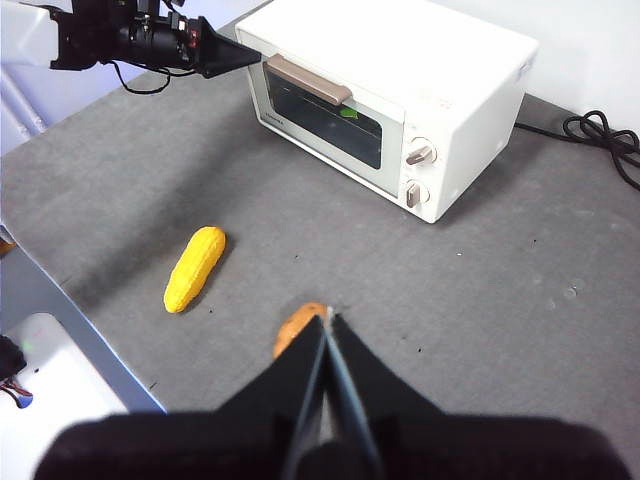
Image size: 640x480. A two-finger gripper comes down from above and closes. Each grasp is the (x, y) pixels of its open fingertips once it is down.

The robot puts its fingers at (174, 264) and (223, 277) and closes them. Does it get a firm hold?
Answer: Yes

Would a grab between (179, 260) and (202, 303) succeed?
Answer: Yes

